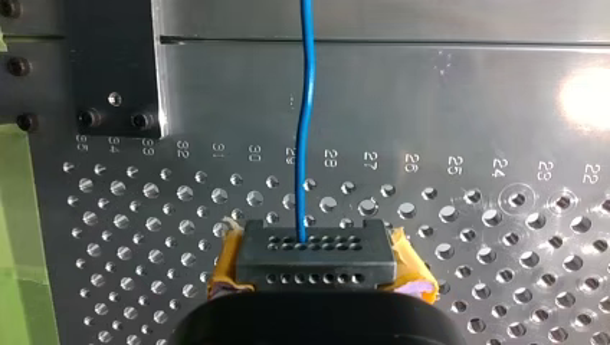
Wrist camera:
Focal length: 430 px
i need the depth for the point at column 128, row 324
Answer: around 10.7 inches
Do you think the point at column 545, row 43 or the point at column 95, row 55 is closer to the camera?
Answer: the point at column 545, row 43
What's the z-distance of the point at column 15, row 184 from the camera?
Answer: around 10.1 inches
